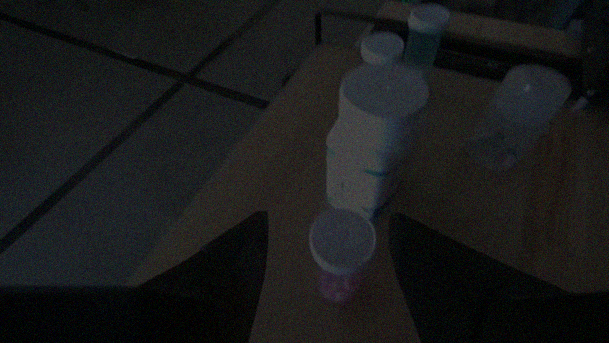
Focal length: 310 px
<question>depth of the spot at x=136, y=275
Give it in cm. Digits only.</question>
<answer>17.9</answer>
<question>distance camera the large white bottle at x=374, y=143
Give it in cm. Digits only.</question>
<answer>13.7</answer>
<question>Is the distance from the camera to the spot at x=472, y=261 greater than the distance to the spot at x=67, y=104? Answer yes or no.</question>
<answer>no</answer>
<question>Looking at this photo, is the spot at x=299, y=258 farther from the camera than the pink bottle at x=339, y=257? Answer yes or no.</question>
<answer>yes</answer>
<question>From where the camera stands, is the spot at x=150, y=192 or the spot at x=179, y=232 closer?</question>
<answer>spot at x=179, y=232</answer>
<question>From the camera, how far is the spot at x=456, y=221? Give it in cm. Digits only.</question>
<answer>18.3</answer>
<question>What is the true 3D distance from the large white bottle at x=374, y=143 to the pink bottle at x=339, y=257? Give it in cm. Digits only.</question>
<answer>5.3</answer>
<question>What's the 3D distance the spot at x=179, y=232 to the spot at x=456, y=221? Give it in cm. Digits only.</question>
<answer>16.9</answer>
